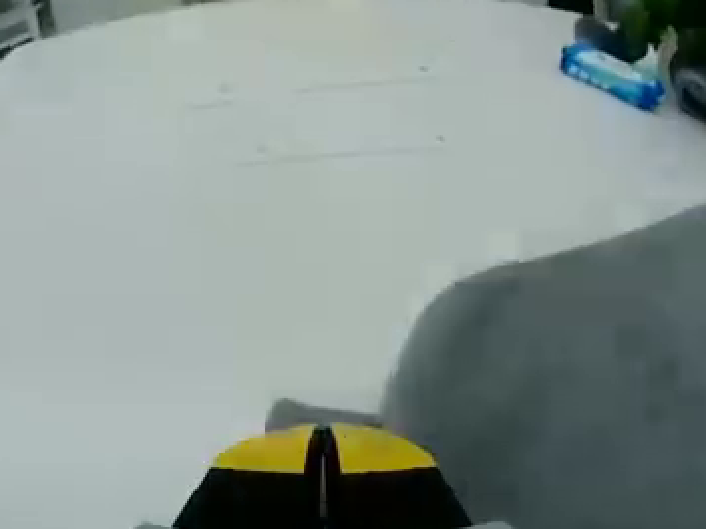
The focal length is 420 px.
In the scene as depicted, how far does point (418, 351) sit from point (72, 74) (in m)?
0.589

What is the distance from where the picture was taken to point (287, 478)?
0.283 ft

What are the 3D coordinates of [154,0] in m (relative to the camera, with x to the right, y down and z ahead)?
(-1.096, -1.495, 1.856)

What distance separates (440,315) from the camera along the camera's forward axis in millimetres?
217

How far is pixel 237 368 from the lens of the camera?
188 millimetres

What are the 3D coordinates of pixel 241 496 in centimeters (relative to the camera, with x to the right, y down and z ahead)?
(-2.2, 4.9, 7.8)

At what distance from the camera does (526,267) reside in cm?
24.4

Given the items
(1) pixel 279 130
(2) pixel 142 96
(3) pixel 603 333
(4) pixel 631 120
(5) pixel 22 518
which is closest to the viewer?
(5) pixel 22 518

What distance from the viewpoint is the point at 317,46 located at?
506mm

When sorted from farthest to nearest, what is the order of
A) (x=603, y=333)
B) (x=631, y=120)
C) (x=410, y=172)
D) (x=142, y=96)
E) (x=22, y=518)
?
(x=631, y=120), (x=142, y=96), (x=410, y=172), (x=603, y=333), (x=22, y=518)

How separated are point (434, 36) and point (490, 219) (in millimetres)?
437

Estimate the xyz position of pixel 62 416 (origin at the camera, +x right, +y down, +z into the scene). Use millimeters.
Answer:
(-137, 75, 158)

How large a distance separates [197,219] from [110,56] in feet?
1.499

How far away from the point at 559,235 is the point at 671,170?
0.794ft

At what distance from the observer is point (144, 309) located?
206mm

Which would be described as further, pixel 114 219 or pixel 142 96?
pixel 142 96

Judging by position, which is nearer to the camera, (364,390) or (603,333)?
(364,390)

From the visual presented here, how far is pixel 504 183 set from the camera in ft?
0.999

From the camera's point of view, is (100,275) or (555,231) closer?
(100,275)

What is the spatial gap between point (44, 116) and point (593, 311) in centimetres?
55.4

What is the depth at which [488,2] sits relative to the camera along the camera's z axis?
2.780ft

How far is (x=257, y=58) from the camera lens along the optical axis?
0.467 m

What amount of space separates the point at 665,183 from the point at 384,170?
0.295 m
